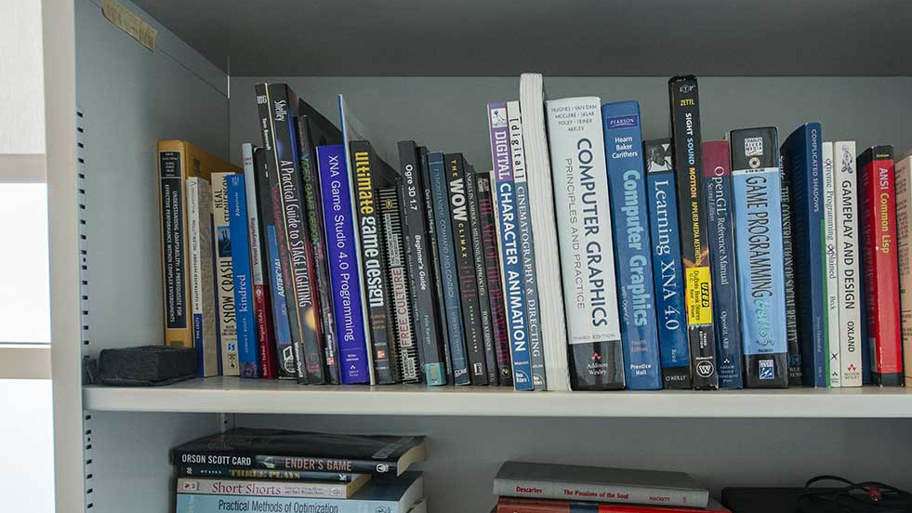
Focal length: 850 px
**Question:** The hardcover book located at (x=693, y=230) length?
A. 14.4 inches
B. 6.9 inches
C. 10.0 inches
D. 20.9 inches
**Answer:** C.

**Question:** Work out how far the thick textbook located at (x=584, y=242) is from the camera's viewpoint.
A. 51.2 inches
B. 27.0 inches
**Answer:** B.

**Question:** how long is the black book located at (x=303, y=450)
A. 9.5 inches
B. 2.9 inches
C. 5.2 inches
**Answer:** A.

**Question:** how long is the thick textbook located at (x=584, y=242)
A. 9.2 inches
B. 5.7 inches
**Answer:** A.

